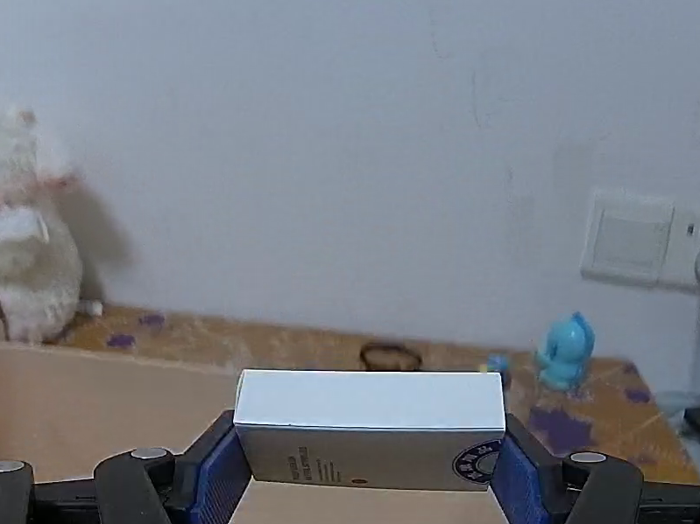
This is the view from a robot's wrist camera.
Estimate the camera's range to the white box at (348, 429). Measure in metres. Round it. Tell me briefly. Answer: The white box at (348, 429) appears at a camera distance of 0.12 m.
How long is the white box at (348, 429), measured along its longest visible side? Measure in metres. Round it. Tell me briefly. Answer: From one end to the other, the white box at (348, 429) is roughly 0.05 m.
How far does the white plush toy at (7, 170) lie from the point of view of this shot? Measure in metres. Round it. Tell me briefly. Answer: The white plush toy at (7, 170) is at a depth of 0.51 m.
